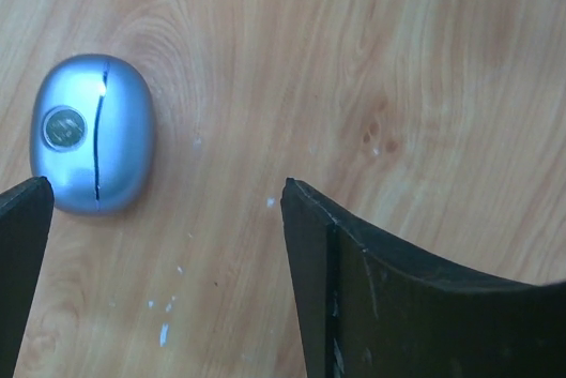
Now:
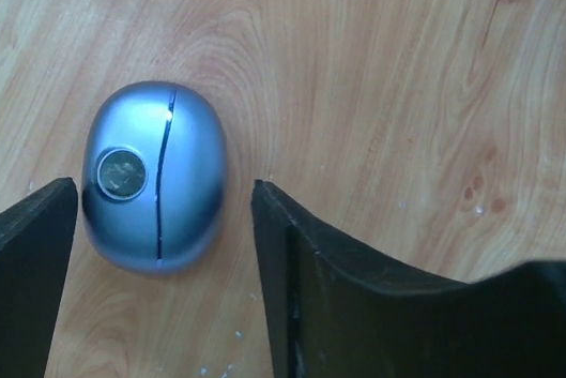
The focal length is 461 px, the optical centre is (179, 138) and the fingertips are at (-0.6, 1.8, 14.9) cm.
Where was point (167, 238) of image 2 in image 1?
[104, 181]
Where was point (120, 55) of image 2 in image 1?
[67, 36]
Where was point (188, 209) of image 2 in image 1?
[122, 156]
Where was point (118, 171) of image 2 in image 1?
[61, 126]
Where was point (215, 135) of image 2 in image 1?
[144, 96]
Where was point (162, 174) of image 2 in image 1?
[98, 127]
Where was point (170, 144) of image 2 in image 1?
[105, 103]
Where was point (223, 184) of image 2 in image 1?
[152, 137]
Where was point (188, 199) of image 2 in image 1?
[122, 148]
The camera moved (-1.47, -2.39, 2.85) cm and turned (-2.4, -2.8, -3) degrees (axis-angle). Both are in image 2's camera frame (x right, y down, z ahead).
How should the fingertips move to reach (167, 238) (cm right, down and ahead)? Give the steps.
Same point in image 1: (104, 181)
Lens distortion: small
Without the rotation = (104, 181) rotated by (2.4, 2.8, 3) degrees = (126, 158)
Shift in y = 158 - 238 = -80 px
Pixels from centre = 158 - 138 = 20 px
Depth = (focal length * move down - pixels from centre * move ahead) / shift = (461 * (-2.39) - 20 * 2.85) / (-80) = (-1101.79 - 57) / (-80) = -1158.79 / (-80) = 14.5 cm
Right of the camera = (x - centre x) * depth / focal length = (167 - 179) * 14.5 / 461 = -0.4 cm
Down from the camera = (y - centre y) * depth / focal length = (238 - 138) * 14.5 / 461 = 3.1 cm
From the fingertips = (right, down, depth) - fingertips = (-0.4, 3.1, 14.5) - (-0.6, 1.8, 14.9) = (0.2, 1.3, -0.4) cm
Is that point where the fingertips would close? yes
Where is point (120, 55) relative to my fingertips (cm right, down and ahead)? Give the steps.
Same point in image 1: (67, 36)
Lens distortion: small
Without the rotation = (67, 36) rotated by (2.4, 2.8, 3) degrees = (96, 12)
Shift in y = 12 - 55 = -43 px
Pixels from centre = 12 - 138 = -126 px
Depth = (focal length * move down - pixels from centre * move ahead) / shift = (461 * (-2.39) - (-126) * 2.85) / (-43) = (-1101.79 - (-359.1)) / (-43) = -742.69 / (-43) = 17.3 cm
Right of the camera = (x - centre x) * depth / focal length = (120 - 179) * 17.3 / 461 = -2.2 cm
Down from the camera = (y - centre y) * depth / focal length = (55 - 138) * 17.3 / 461 = -3.1 cm
From the fingertips = (right, down, depth) - fingertips = (-2.2, -3.1, 17.3) - (-0.6, 1.8, 14.9) = (-1.6, -4.9, 2.4) cm
Is that point where the fingertips would close? no
